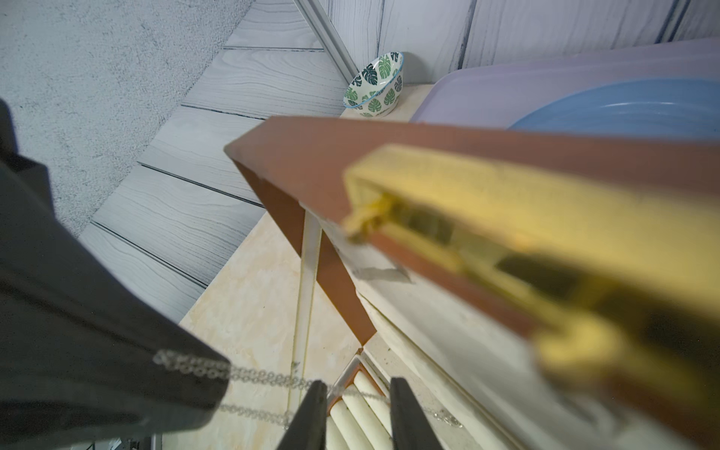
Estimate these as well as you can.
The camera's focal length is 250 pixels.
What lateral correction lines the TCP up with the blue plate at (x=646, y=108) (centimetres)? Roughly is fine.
24 right
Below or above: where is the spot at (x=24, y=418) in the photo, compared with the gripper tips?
below
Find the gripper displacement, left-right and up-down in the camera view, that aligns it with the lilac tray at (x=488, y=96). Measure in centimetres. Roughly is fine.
17 right / 10 up
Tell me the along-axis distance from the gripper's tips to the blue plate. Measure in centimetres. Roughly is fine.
17
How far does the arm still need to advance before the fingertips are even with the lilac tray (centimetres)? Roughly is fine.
31
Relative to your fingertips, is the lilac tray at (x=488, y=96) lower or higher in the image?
higher
